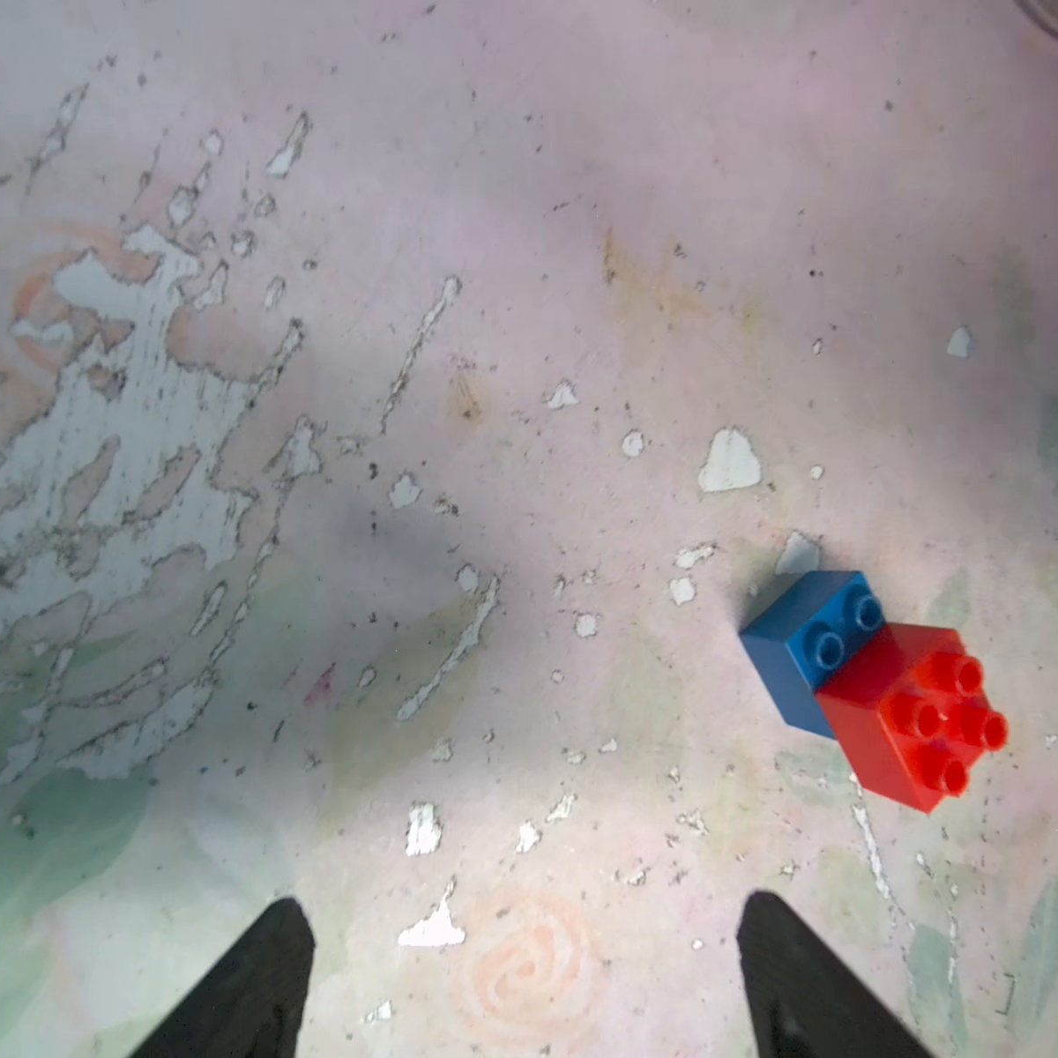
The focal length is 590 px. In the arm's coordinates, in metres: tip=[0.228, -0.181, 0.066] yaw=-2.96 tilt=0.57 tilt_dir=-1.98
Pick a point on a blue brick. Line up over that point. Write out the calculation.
Blue brick: at (821, 622)
Going straight down, the gripper lands at: (450, 783)
Gap right in the picture: about 0.097 m
Gap up in the picture: about 0.035 m
Picture right, in the arm's axes = (cos(yaw), sin(yaw)) = (cos(-2.96), sin(-2.96)) = (-0.984, -0.181)
Picture up, in the arm's axes = (-sin(yaw), cos(yaw)) = (0.181, -0.984)
Move = gap right * picture right + gap up * picture up = 0.097 * (-0.984, -0.181) + 0.035 * (0.181, -0.984) = (-0.089, -0.052) m
Target = tip + move = (0.228, -0.181) + (-0.089, -0.052) = (0.139, -0.233) m
Distance to move = sqrt((-0.089)^2 + (-0.052)^2) = 0.103 m
Lined up before the move (within 0.02 m)? 0.103 >= 0.02, so no
